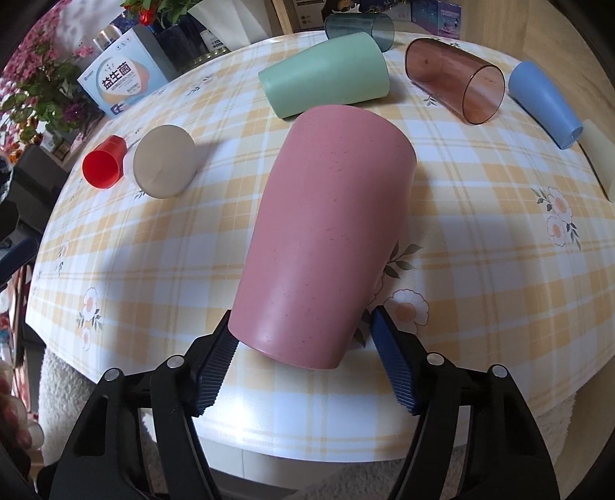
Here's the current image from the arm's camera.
Q1. What's the grasp width for the pink cup (cm)?
A1. Roughly 5.8 centimeters.

Q2. Camera-to-checked tablecloth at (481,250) range (cm)?
A2. Roughly 12.1 centimeters from the viewpoint.

